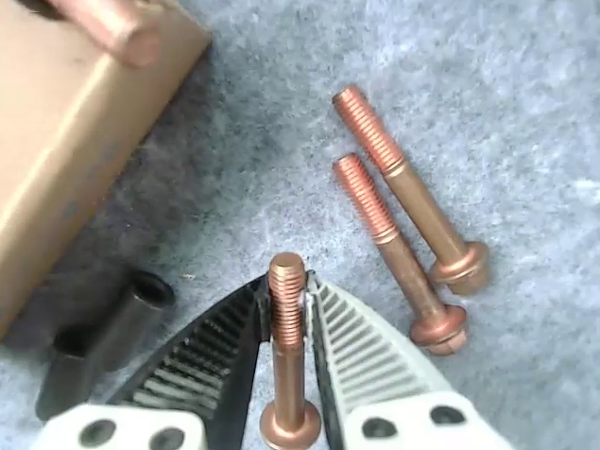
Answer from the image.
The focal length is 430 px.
Question: Say how far the point at (574,430) is from the cardboard box at pixel (74,139).
Answer: Somewhere around 20.1 centimetres.

Question: is the cardboard box at pixel (74,139) further away than 20 centimetres from cam
Answer: No

Question: Is it the case that the copper bolt at pixel (287,328) is closer to the camera than the point at (158,36)?
Answer: No

Question: What's the distance between the copper bolt at pixel (287,328) and the point at (301,56)?
Answer: That's roughly 8.0 centimetres.

